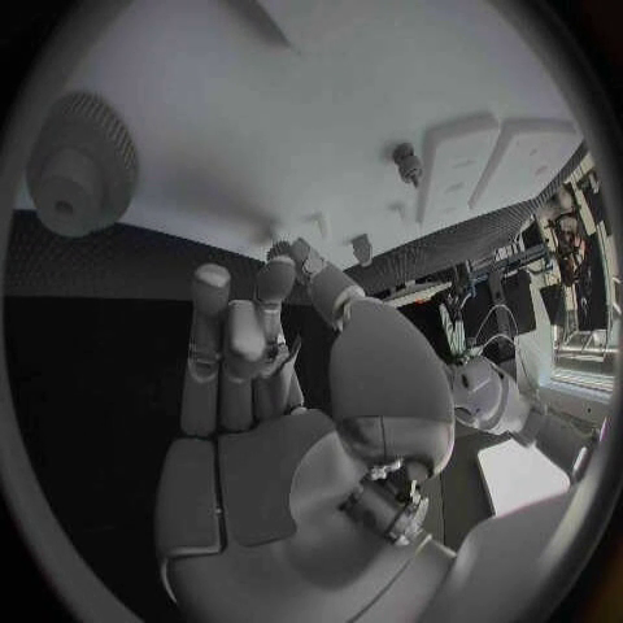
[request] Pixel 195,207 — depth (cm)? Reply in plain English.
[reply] Pixel 195,207 has a depth from the camera of 8.5 cm.
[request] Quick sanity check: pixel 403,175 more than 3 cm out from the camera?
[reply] Yep
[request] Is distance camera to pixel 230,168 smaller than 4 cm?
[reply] Nope
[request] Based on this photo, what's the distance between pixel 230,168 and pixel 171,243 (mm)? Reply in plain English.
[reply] The segment joining pixel 230,168 and pixel 171,243 has a length of 79 mm.
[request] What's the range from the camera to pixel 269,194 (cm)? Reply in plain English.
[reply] The estimated depth of pixel 269,194 from the camera is 9.7 cm.
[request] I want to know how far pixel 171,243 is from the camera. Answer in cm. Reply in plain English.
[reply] Along the camera's viewing axis, pixel 171,243 is 10.9 cm out.
